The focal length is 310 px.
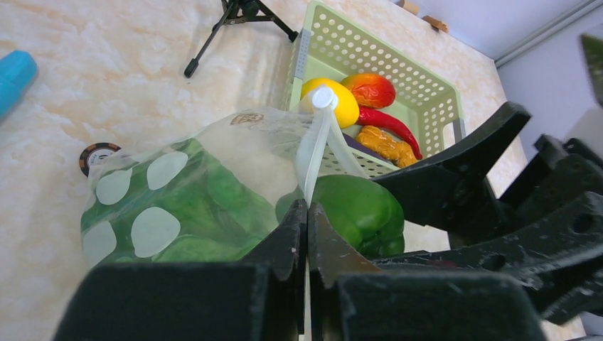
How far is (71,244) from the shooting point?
25.7cm

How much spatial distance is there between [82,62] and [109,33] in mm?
50

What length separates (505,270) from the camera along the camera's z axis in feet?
0.387

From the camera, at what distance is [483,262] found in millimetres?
126

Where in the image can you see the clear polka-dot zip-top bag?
(178, 192)

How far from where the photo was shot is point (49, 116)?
0.919 ft

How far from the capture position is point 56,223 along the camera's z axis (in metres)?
0.257

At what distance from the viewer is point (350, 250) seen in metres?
0.087

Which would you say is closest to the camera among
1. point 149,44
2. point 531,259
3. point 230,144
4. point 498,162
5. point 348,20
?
point 531,259

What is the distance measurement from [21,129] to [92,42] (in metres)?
0.118

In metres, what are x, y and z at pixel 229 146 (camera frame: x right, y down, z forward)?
(-0.053, -0.017, 0.211)

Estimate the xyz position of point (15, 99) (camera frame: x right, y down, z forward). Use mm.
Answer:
(-248, -60, 259)

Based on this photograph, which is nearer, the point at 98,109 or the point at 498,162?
the point at 98,109

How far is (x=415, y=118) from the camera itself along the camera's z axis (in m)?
0.567

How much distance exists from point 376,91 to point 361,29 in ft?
0.301

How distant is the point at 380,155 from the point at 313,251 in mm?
373

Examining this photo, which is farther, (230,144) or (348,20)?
(348,20)

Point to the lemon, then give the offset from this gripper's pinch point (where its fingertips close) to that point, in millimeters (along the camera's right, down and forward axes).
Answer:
(346, 107), offset (53, -102, 253)

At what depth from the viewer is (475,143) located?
0.625 feet
